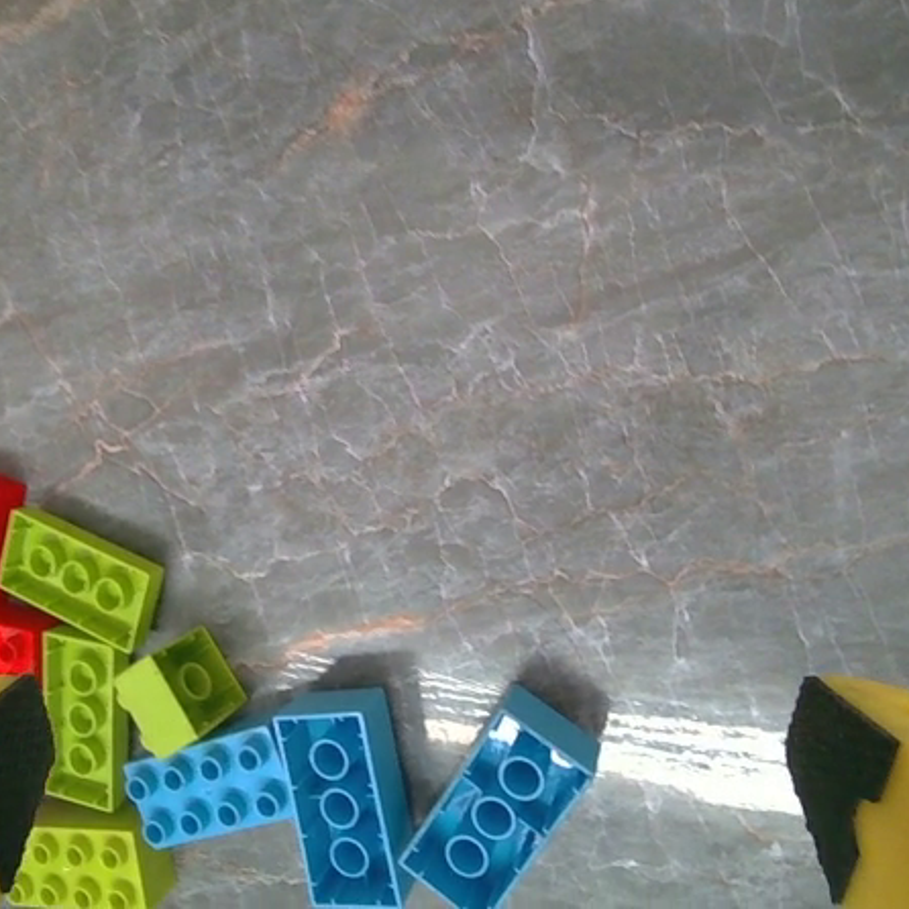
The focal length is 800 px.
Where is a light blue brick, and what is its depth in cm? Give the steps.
Location: (223, 785)
Endpoints: (195, 745), (222, 835)
Apparent size = sqrt((222 - 195)^2 + (835 - 745)^2) = 94 px
Physical size ≈ 3.2 cm
Distance from the camera = focal length * physical size / apparent size = 800 * 3.2 / 94 = 27.2 cm
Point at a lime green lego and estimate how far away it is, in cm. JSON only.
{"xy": [100, 587], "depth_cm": 28.9}
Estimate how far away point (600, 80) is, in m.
0.230
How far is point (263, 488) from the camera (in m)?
0.276
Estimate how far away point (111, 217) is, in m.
0.289
